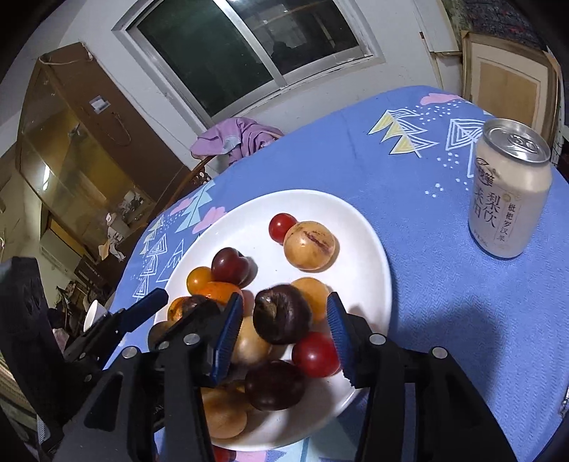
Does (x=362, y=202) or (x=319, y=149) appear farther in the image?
(x=319, y=149)

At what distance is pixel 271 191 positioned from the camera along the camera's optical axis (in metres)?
0.318

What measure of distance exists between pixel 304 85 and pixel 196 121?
705 mm

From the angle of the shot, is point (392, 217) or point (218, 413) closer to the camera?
point (218, 413)

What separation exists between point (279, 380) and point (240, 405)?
0.035 meters

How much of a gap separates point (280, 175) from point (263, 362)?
0.896 ft

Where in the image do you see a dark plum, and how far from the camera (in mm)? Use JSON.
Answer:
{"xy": [274, 386], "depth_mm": 111}

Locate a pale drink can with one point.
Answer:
[509,188]

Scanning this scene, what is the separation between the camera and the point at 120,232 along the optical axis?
42.26 inches

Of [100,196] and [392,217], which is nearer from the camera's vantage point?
[392,217]

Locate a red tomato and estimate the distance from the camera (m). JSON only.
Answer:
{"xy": [315, 355], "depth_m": 0.118}

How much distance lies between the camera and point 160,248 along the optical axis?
1.399 ft

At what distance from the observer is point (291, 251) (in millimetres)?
179

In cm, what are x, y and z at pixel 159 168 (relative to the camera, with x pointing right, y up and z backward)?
(-75.7, 44.2, -110.5)

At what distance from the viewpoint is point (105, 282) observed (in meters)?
1.379

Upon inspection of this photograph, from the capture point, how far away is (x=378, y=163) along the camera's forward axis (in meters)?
0.240

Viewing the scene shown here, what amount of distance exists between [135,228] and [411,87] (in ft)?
4.353

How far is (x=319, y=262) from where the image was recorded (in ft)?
0.570

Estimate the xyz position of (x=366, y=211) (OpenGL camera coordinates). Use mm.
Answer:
(81, 31, -208)

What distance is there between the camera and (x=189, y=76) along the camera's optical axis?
96.9 centimetres
